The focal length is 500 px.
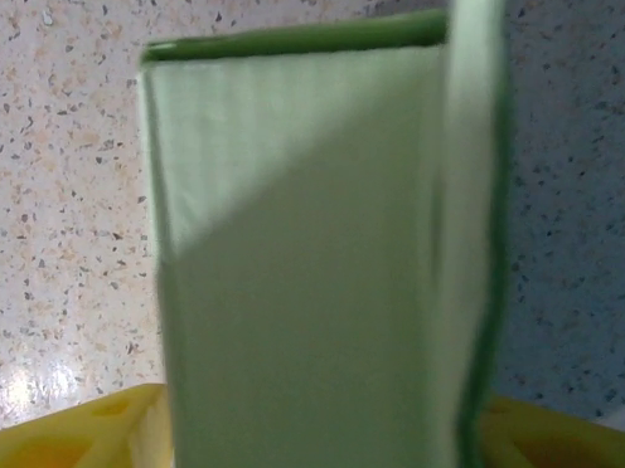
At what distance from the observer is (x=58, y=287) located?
165 millimetres

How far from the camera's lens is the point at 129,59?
156mm

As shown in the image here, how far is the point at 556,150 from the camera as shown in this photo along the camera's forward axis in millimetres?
166

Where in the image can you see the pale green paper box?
(303, 271)

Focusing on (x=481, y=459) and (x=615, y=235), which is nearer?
(x=481, y=459)

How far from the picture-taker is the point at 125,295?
16.6 centimetres

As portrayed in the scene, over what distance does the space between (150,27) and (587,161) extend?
150 mm

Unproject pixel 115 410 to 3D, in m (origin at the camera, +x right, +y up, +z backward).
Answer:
(-0.032, -0.029, -0.079)

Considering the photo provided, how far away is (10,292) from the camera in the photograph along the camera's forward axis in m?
0.165

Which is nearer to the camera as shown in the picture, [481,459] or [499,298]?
[481,459]

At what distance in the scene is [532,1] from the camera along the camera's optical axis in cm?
15.9

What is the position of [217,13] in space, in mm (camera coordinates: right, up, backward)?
(-31, 71, -155)

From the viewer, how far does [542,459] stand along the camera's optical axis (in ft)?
0.241

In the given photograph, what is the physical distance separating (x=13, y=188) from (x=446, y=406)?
0.151m

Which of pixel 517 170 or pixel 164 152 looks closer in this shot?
pixel 164 152

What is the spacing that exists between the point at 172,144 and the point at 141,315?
9.7 centimetres

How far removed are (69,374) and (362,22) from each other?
155 millimetres

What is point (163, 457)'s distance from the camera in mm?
89
